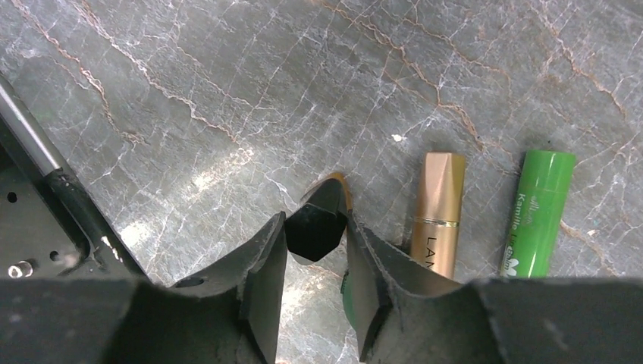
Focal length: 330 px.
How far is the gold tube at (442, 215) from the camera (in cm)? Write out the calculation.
Actual span ~ 1.9 cm
Endpoints: (416, 212), (459, 217)
Apparent span = sqrt((459 - 416)**2 + (217 - 212)**2) = 43 px
Depth = focal length * actual span / apparent span = 330 * 1.9 / 43 = 14.6 cm
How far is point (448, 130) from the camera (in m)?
0.16
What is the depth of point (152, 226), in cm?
18.5
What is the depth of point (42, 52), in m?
0.18
